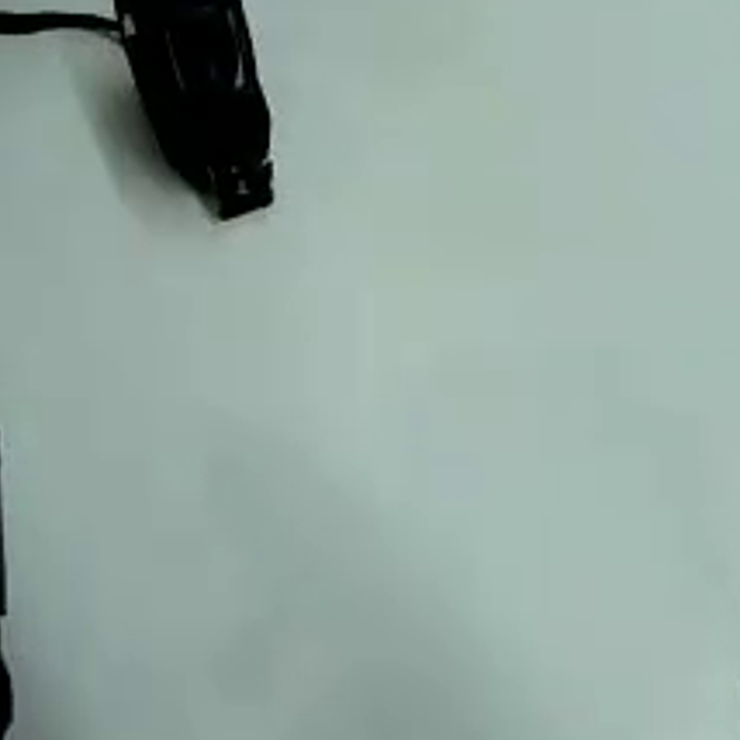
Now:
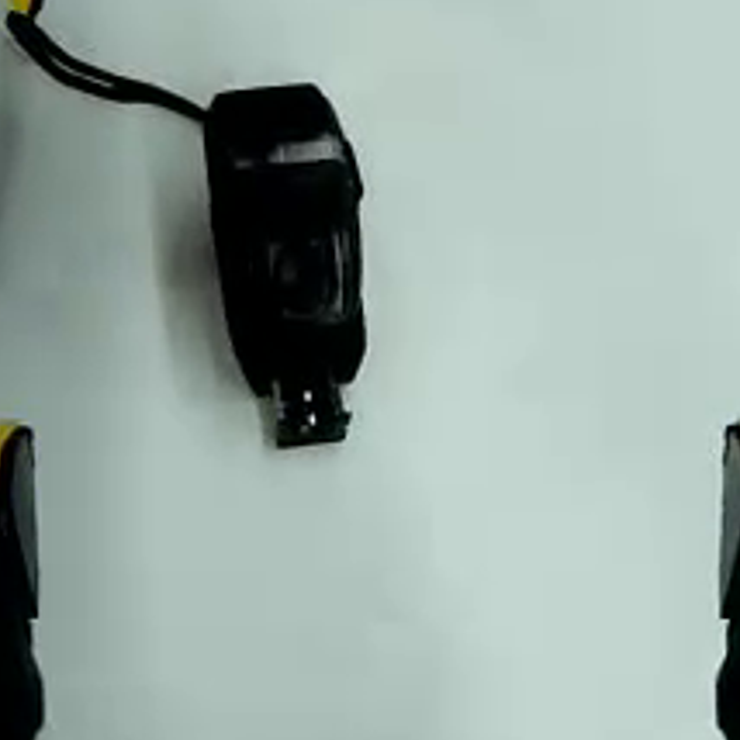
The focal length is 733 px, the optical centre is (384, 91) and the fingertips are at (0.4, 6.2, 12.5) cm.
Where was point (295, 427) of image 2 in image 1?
[230, 200]
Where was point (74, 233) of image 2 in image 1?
[14, 129]
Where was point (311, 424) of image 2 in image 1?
[242, 194]
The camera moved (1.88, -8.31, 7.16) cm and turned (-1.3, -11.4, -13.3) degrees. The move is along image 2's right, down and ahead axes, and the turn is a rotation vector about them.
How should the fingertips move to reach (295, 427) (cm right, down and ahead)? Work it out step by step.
Match in image 1: (230, 200)
Lens distortion: too large to triangulate
Depth ≈ 22.2 cm
Right of the camera ≈ -2.9 cm
Down from the camera ≈ 11.0 cm
Offset = (right, down, depth) − fingertips = (-2.9, 11.0, 22.2) − (0.4, 6.2, 12.5) = (-3.3, 4.8, 9.7) cm
Between the fingers? no
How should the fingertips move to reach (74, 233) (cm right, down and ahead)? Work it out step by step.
Match in image 1: (14, 129)
Lens distortion: too large to triangulate
Depth ≈ 27.8 cm
Right of the camera ≈ -12.7 cm
Down from the camera ≈ 5.8 cm
Offset = (right, down, depth) − fingertips = (-12.7, 5.8, 27.8) − (0.4, 6.2, 12.5) = (-13.1, -0.4, 15.3) cm
Between the fingers? no
